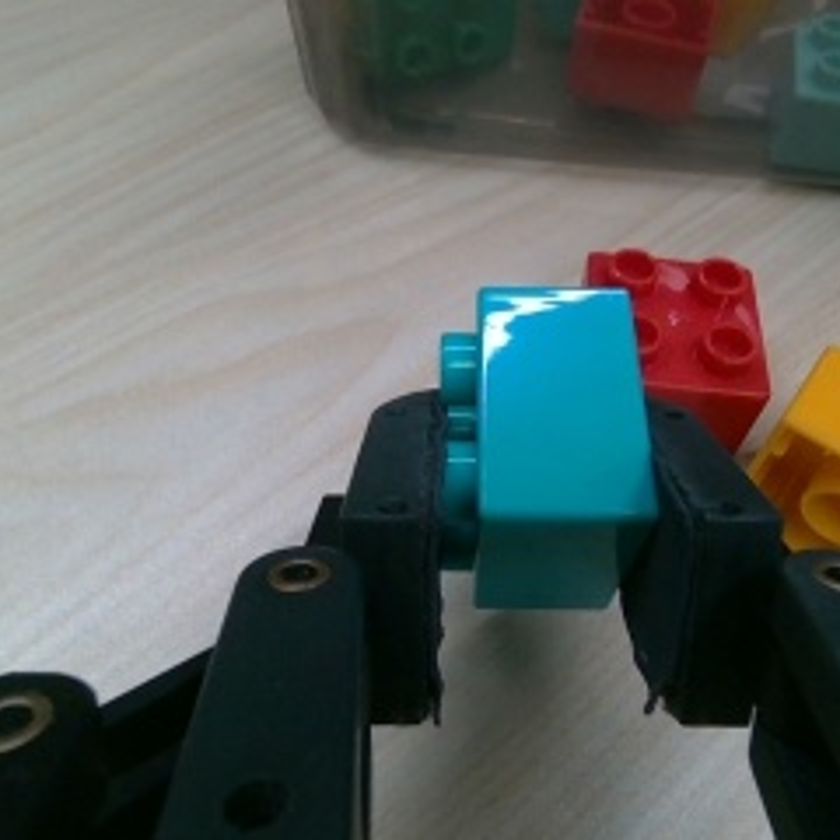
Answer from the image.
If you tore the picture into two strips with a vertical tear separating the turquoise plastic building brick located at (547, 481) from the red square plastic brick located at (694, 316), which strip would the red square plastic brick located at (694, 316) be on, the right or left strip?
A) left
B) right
B)

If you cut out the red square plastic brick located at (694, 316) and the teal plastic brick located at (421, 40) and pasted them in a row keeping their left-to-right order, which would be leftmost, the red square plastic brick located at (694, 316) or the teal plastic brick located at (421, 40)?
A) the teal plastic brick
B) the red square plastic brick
A)

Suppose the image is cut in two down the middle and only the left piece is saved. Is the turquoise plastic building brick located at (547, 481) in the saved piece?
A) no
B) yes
A)

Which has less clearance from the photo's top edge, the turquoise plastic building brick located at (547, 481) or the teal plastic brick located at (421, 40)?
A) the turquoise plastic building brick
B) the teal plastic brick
B)

